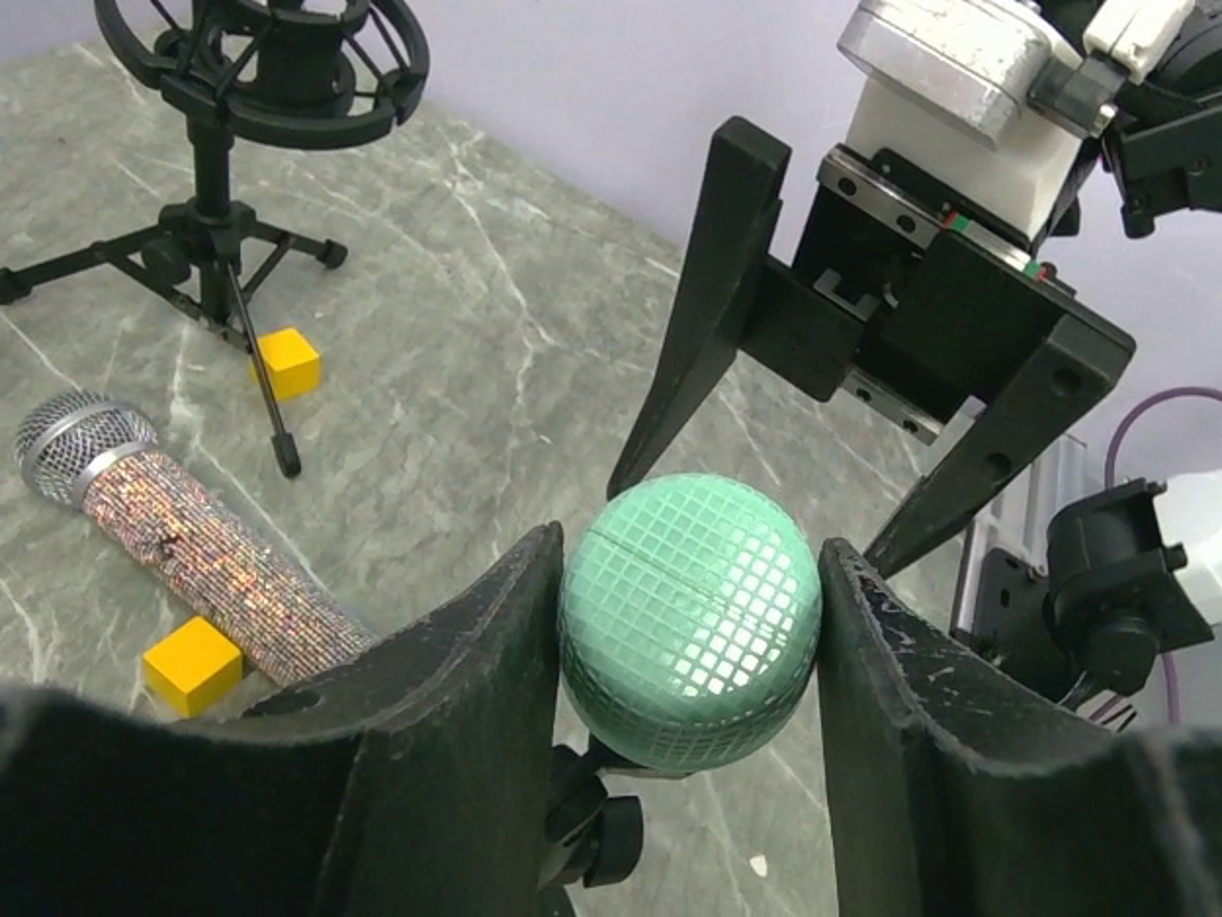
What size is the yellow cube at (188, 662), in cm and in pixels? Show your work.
Real size ~ 3.3 cm
Endpoints: (165, 639), (223, 697)
Size in pixels = sqrt((223 - 165)**2 + (697 - 639)**2) = 82 px
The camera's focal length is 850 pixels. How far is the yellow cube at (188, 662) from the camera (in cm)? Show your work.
Distance = focal length * real size / size in pixels = 850 * 3.3 / 82 = 34.2 cm
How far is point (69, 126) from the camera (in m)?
0.520
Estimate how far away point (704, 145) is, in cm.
68.7
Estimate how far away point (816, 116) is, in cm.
64.3
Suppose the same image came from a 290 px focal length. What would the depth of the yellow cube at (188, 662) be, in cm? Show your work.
Distance = focal length * real size / size in pixels = 290 * 3.3 / 82 = 11.7 cm
